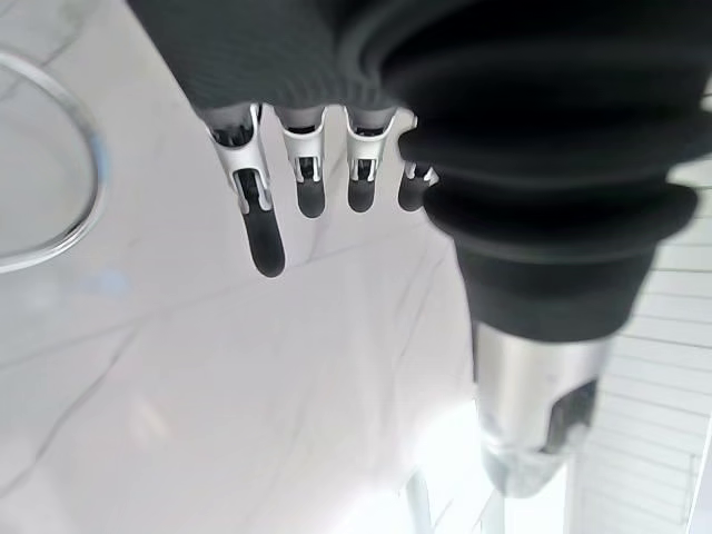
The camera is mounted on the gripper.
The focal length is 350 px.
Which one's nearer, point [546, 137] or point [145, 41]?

Point [546, 137].

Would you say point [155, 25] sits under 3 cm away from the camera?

No.

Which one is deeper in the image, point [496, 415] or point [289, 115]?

Point [289, 115].

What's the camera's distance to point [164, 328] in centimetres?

59.1 cm.

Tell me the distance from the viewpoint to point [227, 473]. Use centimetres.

70.7 cm.

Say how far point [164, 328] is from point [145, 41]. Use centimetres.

44.8 cm.

